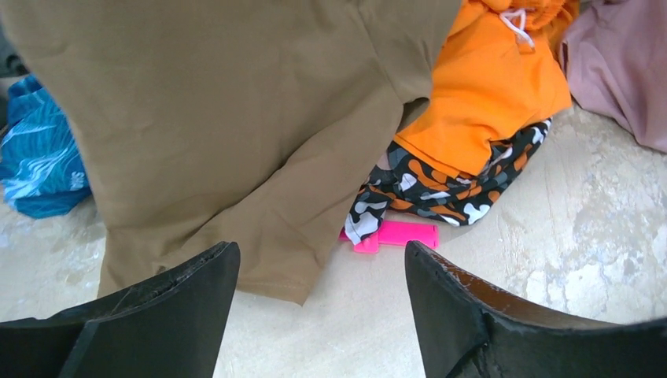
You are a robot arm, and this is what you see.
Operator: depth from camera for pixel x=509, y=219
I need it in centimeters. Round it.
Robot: 38 centimeters.
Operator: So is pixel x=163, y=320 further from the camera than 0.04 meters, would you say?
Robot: Yes.
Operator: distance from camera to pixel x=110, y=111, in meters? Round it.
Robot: 0.16 meters.
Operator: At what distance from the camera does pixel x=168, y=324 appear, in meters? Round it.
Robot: 0.09 meters.
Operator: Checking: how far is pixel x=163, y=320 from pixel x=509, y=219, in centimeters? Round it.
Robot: 38 centimeters.
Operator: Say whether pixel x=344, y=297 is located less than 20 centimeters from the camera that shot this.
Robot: No.
